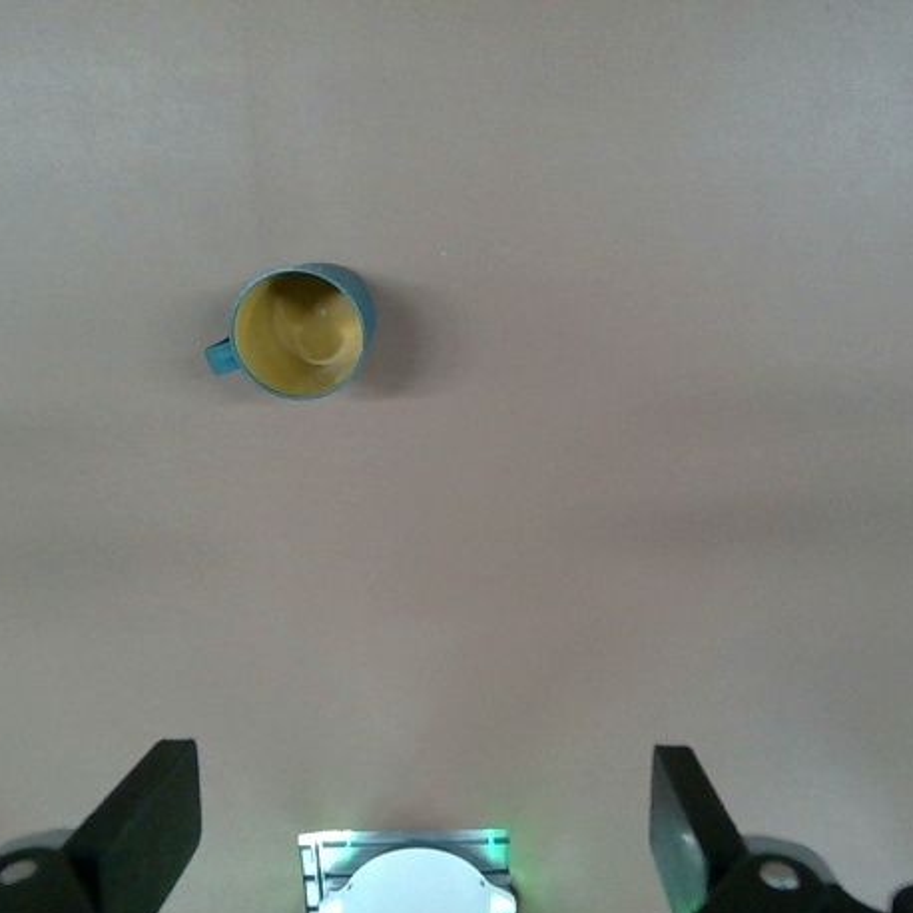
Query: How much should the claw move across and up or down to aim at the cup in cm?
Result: left by 11.5 centimetres, then up by 13.0 centimetres
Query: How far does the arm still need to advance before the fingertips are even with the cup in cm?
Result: 41.5 centimetres
